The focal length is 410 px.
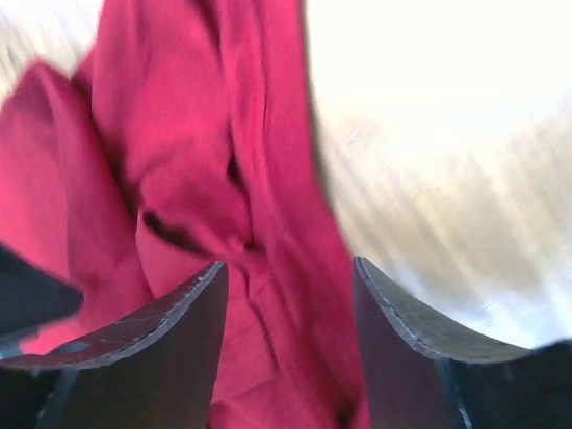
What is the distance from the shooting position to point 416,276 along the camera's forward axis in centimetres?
16.5

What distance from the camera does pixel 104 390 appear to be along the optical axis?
0.06m

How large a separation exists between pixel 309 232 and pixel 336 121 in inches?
1.93

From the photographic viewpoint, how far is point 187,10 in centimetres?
18.4

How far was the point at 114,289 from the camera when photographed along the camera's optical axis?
0.23 metres

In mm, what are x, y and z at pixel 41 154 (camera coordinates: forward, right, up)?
(259, -152, 37)

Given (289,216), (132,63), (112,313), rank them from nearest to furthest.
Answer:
(289,216) < (132,63) < (112,313)

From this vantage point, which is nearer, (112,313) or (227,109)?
(227,109)

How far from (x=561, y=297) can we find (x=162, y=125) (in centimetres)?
18.7

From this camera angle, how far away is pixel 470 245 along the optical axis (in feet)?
0.49

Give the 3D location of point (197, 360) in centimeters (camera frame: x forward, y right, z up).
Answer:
(10.6, -2.3, -3.8)

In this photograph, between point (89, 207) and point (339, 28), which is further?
point (89, 207)

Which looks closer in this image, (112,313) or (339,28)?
(339,28)

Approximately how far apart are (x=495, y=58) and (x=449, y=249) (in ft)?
0.23

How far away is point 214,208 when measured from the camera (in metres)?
0.20

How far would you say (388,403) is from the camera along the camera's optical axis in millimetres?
87

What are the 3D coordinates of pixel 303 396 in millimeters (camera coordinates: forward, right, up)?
(188, 8, -83)

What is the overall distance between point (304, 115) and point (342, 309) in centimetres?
8.6

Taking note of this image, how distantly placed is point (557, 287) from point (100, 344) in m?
0.14

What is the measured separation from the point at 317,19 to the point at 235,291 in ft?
0.41

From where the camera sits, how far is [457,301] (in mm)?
159

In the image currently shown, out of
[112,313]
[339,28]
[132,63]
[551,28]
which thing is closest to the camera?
[551,28]

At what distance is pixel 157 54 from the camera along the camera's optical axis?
20.0cm
